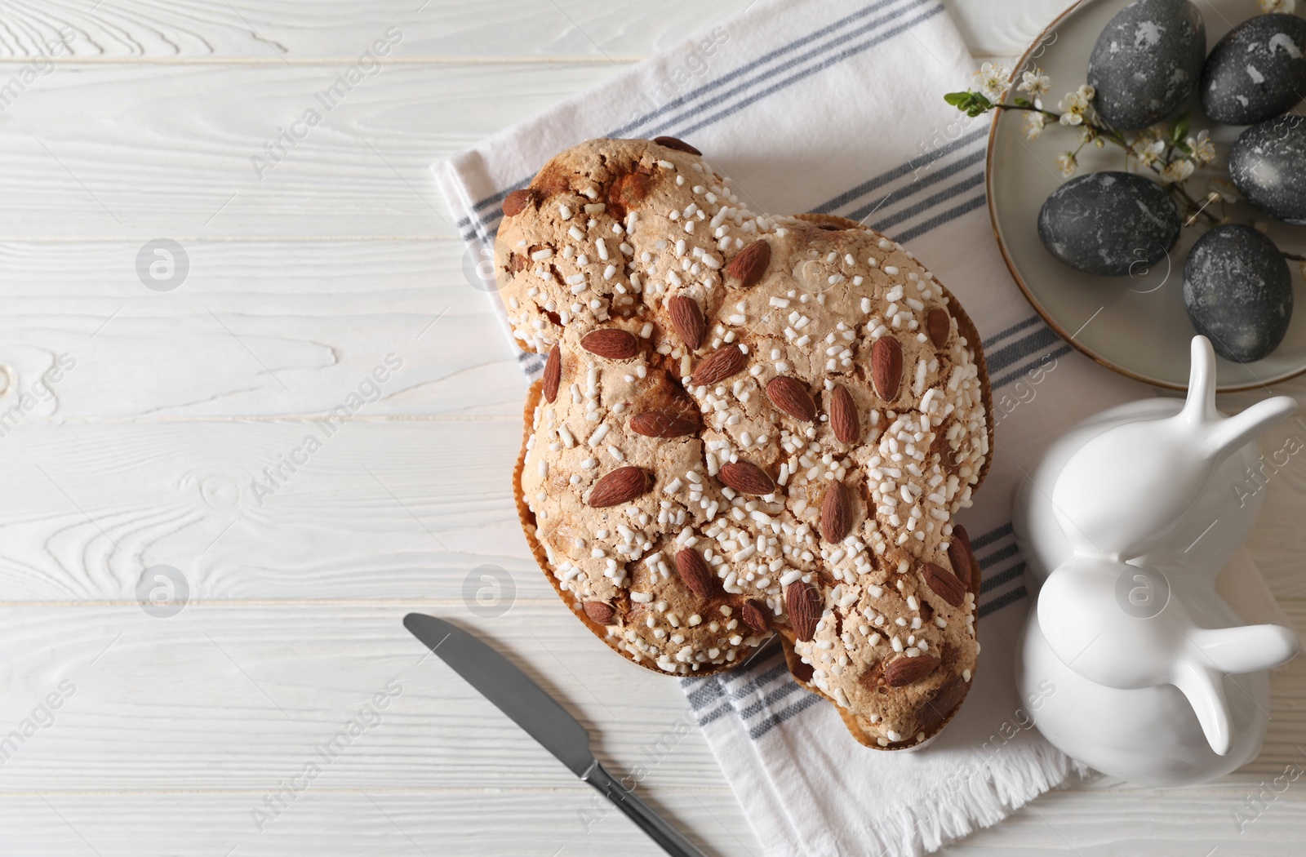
### Estimate the camera's range to the speckled gray egg at column 1109, row 224. In m, please. Round it.
roughly 0.41 metres

### Taking depth into account, what's the distance between the speckled gray egg at column 1109, row 224 and the flowering branch at column 1097, row 134 (m)? Round it.
roughly 0.05 metres

### Estimate the camera's range to the flowering branch at column 1097, row 134. In m, please. Round it.
roughly 0.43 metres

### Which object has the greater depth, the spot at column 336, row 378 or the spot at column 821, row 527?
the spot at column 336, row 378

### If I'm looking through this camera, how far away is the spot at column 588, row 497 (m)? Round it.
roughly 0.39 metres

### Judging from the image, how far is the spot at column 336, row 378 from the spot at column 821, row 527 (m)? Round it.
roughly 0.23 metres

### What's the depth to the spot at column 839, row 613 (m)? Round it.
roughly 0.39 metres

